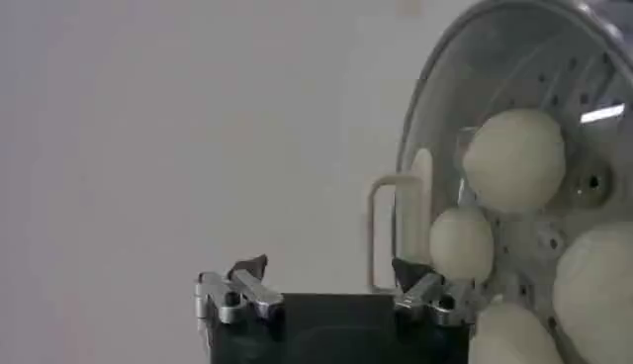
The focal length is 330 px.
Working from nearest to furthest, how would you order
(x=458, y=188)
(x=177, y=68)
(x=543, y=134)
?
(x=543, y=134)
(x=458, y=188)
(x=177, y=68)

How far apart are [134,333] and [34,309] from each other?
16.3 cm

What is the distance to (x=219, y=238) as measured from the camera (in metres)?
0.54

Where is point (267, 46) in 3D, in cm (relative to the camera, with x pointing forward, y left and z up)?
(52.8, 8.1, 22.6)

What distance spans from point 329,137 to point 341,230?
0.16 meters

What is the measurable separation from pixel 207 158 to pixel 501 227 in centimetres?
42.5

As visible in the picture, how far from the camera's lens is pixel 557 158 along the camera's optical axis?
0.22 m

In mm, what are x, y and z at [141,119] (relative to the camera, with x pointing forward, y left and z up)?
(520, 281, 107)

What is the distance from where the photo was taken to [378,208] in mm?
580

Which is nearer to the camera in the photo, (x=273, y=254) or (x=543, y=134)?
(x=543, y=134)

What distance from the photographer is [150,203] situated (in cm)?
52.6

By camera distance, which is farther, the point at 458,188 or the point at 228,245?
the point at 228,245

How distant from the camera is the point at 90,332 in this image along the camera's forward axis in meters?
0.53

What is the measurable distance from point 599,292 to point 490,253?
14.5 cm

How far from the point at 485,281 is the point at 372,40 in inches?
16.25

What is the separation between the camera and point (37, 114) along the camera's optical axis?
0.51 m

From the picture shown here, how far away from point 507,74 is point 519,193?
0.10 metres

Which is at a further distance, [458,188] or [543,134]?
[458,188]

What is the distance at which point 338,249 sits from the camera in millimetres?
560

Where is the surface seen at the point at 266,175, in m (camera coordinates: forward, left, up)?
(0.535, 0.083, 0.018)

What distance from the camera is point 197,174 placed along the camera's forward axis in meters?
0.53

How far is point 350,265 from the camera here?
0.56 meters

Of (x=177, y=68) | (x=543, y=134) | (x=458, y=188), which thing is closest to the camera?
(x=543, y=134)
